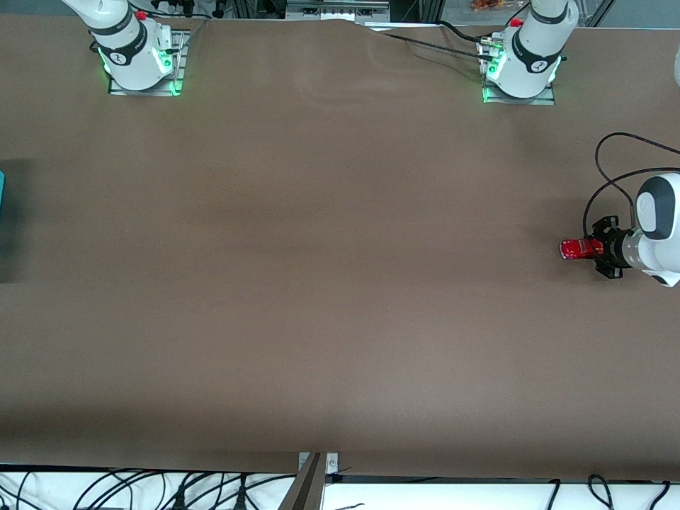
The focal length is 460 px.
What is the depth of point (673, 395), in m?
1.003
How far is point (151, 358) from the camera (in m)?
1.027
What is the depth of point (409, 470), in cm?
95.5
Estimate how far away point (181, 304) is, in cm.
106.5
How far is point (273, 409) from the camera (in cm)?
99.1
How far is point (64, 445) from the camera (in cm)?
97.0
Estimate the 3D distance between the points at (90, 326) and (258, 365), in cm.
39.7
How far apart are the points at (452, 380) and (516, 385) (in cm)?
13.9
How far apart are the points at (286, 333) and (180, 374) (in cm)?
24.6
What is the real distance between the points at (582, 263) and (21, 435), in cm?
130.9
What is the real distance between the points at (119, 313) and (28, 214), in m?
0.358
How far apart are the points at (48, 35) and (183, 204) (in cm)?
68.4
